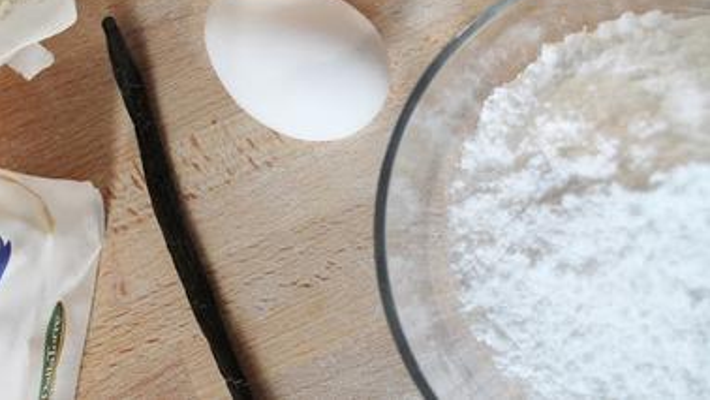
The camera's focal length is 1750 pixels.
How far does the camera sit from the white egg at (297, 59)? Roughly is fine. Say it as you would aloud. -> nineteen inches
